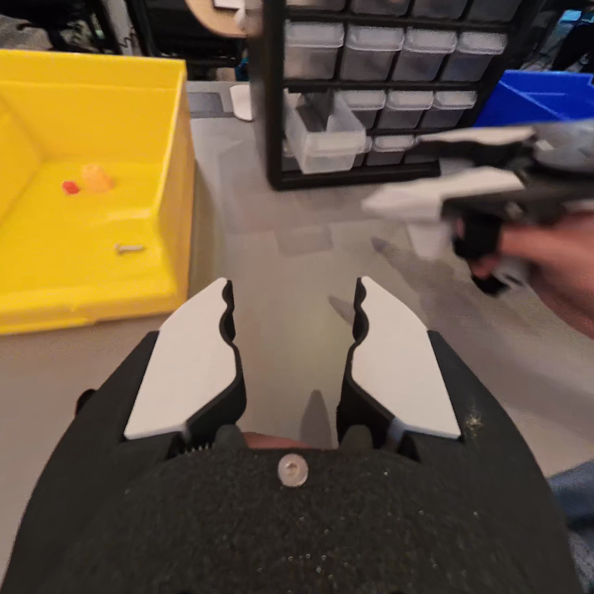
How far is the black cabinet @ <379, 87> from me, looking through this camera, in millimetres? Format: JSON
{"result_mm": 266}
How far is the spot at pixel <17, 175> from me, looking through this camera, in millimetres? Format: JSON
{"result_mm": 282}
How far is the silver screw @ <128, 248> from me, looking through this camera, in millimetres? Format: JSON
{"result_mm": 245}
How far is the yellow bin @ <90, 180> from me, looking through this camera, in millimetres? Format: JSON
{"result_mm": 284}
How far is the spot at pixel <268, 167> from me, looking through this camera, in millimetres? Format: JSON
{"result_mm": 301}
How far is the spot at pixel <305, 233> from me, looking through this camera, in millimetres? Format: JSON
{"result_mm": 289}
